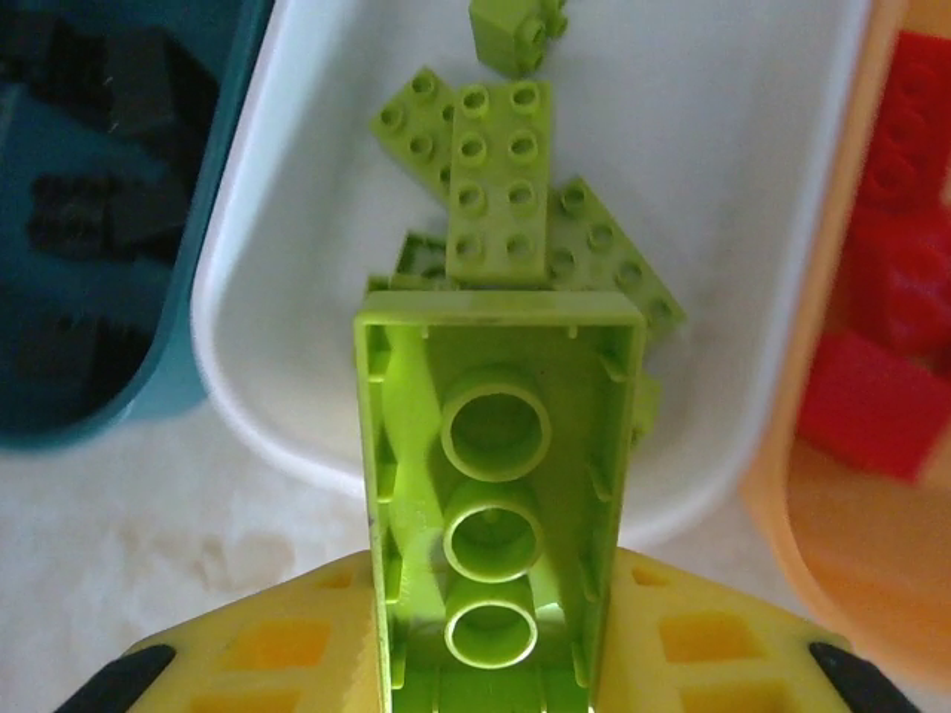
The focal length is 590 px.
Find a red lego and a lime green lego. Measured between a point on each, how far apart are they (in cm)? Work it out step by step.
Red lego: at (877, 409), depth ≈ 17.3 cm
Lime green lego: at (497, 394), depth ≈ 7.5 cm
Offset in the image plane ≈ 11.8 cm
Depth offset = 17.3 - 7.5 = 9.8 cm
Distance = √(offset in the image plane² + depth offset²) = √(11.8² + 9.8²) = 15.3 cm
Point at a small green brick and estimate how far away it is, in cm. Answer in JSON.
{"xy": [410, 127], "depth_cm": 21.2}
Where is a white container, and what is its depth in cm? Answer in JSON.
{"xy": [702, 107], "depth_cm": 21.8}
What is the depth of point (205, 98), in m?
0.195
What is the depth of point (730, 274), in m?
0.190
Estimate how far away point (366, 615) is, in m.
0.070
